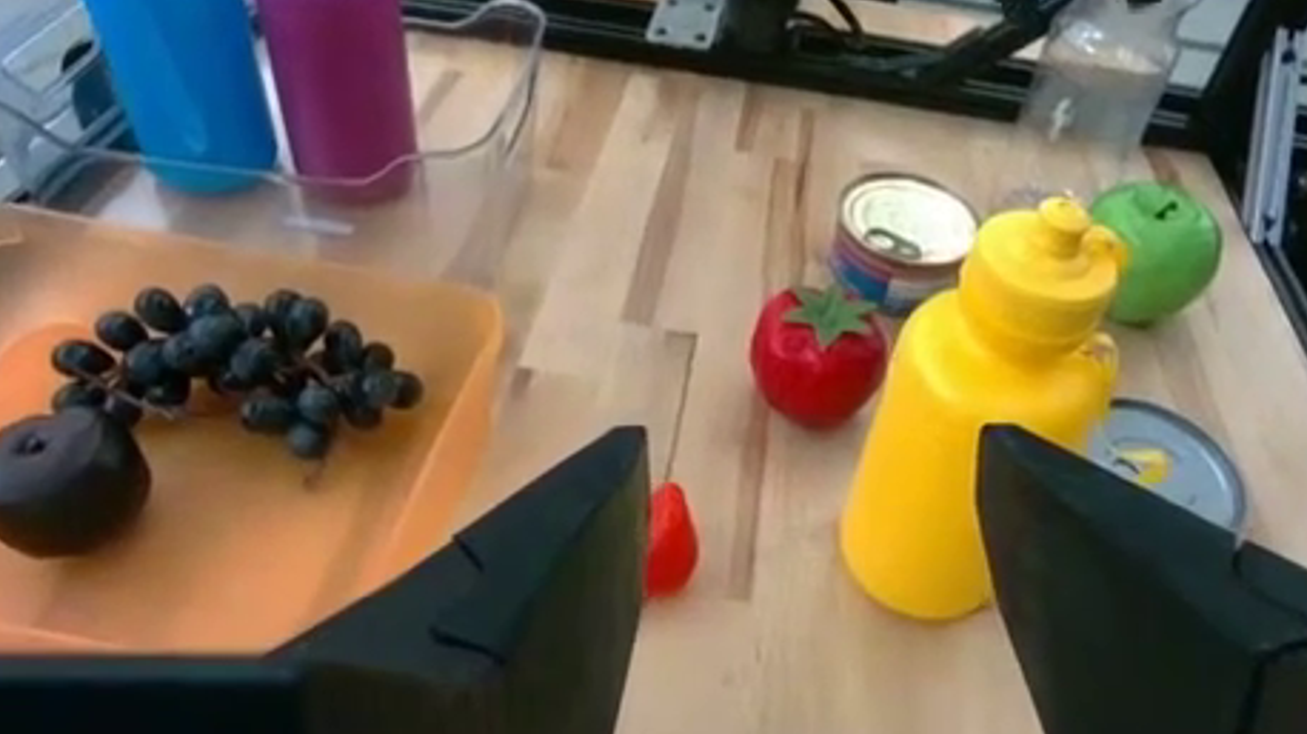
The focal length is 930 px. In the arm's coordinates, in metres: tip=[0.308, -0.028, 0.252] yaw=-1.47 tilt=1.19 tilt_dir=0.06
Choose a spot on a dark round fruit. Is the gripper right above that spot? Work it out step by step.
Dark round fruit: pixel (49, 481)
Going straight down, the gripper lands: below the image
Gap right in the image ≈ -0.242 m
Gap up in the image ≈ 0.138 m
Image right, in the arm's axes = (cos(yaw), sin(yaw)) = (cos(-1.47), sin(-1.47)) = (0.101, -0.995)
Image up, in the arm's axes = (-sin(yaw), cos(yaw)) = (0.995, 0.101)
Move = gap right × image right + gap up × image up = -0.242 × (0.101, -0.995) + 0.138 × (0.995, 0.101) = (0.113, 0.255) m
Target = tip + move = (0.308, -0.028) + (0.113, 0.255) = (0.421, 0.227) m
Length of the move = √(0.113² + 0.255²) = 0.279 m
Lined up (within 0.02 m)? 0.279 ≥ 0.02, so no
